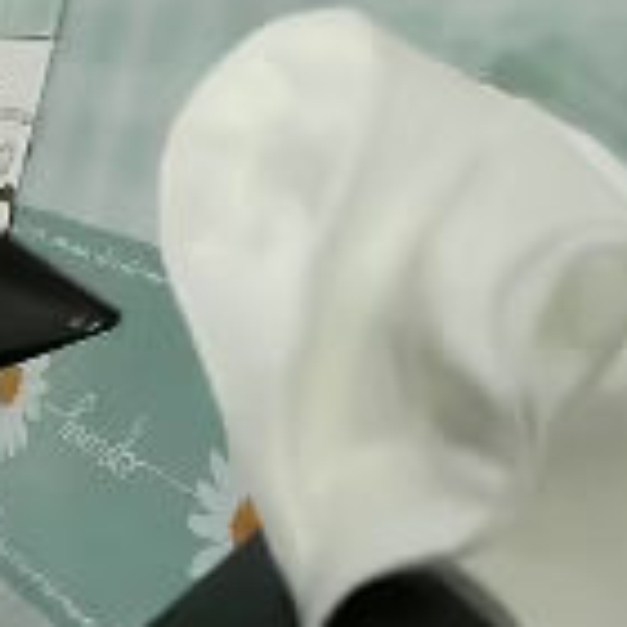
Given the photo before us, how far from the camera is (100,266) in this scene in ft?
2.318

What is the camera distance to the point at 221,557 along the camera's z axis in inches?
22.61

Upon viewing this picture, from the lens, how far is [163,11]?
69.8cm

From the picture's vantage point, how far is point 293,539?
17.6 cm

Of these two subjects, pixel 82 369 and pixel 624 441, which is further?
pixel 82 369

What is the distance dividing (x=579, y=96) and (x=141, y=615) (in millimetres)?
395

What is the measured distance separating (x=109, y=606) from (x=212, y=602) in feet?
1.756

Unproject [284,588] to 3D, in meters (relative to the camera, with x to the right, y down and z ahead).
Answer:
(-0.004, 0.041, 0.152)

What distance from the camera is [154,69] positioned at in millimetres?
696

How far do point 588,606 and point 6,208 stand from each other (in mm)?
606

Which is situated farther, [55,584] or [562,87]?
[55,584]

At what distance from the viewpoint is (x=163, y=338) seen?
64.2 centimetres

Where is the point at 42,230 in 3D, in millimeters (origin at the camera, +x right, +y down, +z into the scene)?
(-205, -63, 775)

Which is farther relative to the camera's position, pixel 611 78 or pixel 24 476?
pixel 24 476

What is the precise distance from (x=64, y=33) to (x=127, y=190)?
17.9cm

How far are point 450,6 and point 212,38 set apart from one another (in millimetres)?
194

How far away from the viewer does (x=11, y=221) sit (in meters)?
0.818

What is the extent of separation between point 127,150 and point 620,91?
1.229 ft

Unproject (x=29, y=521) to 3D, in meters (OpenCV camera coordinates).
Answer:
(-0.205, 0.150, 0.734)

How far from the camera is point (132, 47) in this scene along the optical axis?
72.2 centimetres

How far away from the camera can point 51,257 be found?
2.495 ft
